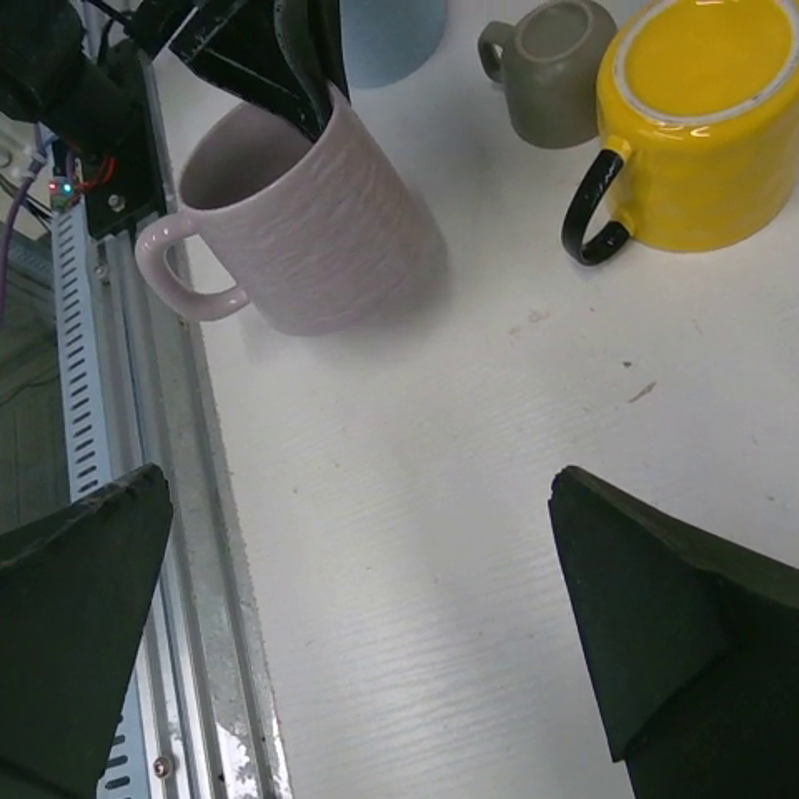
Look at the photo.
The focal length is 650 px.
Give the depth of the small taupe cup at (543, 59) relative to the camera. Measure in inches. About 13.0 inches from the camera.
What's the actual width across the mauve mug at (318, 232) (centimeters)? 12.9 centimeters
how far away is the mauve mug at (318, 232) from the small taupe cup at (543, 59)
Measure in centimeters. It comes to 15.8 centimeters.
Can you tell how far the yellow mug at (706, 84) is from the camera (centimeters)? 25.8 centimeters.
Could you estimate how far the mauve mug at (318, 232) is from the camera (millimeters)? 283 millimeters.
